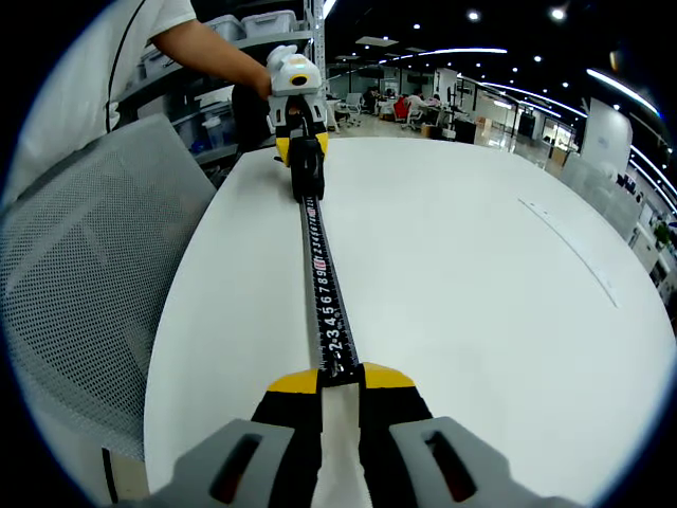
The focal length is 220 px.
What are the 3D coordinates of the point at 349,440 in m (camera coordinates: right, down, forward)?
(0.004, 0.107, 0.102)

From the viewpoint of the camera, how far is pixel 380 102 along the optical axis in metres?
4.644

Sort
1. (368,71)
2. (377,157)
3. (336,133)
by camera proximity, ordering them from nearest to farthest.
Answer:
(377,157) → (336,133) → (368,71)

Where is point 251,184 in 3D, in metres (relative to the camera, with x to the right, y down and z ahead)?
(-0.168, -0.141, 0.370)

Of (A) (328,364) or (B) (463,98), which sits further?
(B) (463,98)

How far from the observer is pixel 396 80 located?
448.5cm

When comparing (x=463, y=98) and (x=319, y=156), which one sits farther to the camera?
(x=463, y=98)

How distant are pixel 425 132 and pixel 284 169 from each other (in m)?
4.760

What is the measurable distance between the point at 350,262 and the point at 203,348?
154mm

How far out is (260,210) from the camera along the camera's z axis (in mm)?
295

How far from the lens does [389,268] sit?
0.207 meters

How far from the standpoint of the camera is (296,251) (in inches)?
8.97

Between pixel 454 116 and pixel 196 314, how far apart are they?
5577 millimetres

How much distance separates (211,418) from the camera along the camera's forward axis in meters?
0.105

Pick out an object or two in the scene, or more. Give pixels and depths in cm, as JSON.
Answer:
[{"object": "case", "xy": [306, 155], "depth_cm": 26.9}, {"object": "blade", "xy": [321, 308], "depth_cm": 16.6}]

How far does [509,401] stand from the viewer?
4.12 inches

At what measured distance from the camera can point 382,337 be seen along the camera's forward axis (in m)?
0.156

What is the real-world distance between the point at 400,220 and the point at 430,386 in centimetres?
19.6
